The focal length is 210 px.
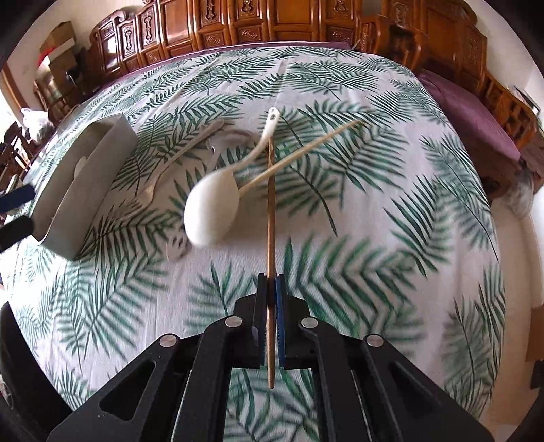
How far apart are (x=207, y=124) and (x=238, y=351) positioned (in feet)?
0.843

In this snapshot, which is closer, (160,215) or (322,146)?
(160,215)

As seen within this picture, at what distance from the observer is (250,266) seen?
152 mm

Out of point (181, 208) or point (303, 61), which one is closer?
point (181, 208)

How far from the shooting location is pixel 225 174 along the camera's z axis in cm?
15.9

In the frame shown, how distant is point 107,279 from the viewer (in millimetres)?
155

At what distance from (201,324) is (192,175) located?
0.142 meters

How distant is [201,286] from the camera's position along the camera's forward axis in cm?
14.8

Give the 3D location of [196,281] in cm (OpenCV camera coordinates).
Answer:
(-5.7, 3.9, 15.0)

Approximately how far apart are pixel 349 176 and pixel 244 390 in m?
0.197

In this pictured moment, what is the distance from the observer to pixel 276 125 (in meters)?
0.220

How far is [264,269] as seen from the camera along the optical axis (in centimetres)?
15.0

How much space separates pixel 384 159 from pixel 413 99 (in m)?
0.216

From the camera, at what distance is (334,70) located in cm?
30.1

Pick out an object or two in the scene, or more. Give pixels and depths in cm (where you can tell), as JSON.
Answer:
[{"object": "tray", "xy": [101, 143], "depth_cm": 17.7}, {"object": "ceramic spoon", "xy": [211, 214], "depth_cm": 14.9}, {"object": "pale floor", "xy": [521, 239]}, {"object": "brown chopstick", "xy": [271, 211], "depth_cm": 16.2}, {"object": "light chopstick", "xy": [306, 149], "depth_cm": 19.5}]

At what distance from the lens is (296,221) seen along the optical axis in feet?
0.542

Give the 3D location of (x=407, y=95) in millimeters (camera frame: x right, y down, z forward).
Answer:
(246, -243, 259)

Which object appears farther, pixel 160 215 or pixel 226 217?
pixel 160 215
